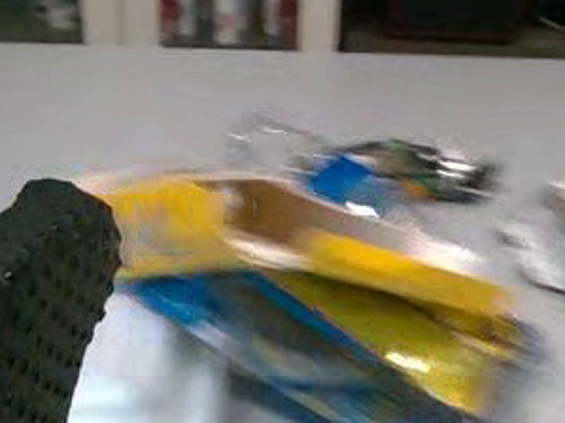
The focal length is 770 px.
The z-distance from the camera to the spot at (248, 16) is 124.2 cm.
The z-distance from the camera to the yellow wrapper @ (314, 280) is 25.0 cm.
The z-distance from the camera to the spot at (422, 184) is 44.0 cm.
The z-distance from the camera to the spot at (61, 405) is 8.8 cm.
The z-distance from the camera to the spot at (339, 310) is 24.8 cm.
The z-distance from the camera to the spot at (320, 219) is 25.0 cm.
